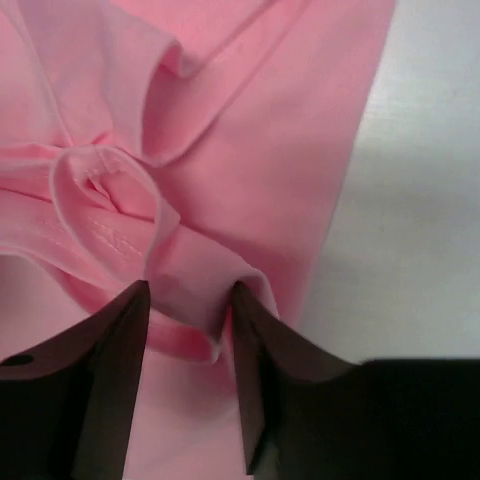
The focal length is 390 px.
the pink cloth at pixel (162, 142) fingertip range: 6.9 cm
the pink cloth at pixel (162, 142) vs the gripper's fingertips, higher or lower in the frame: higher
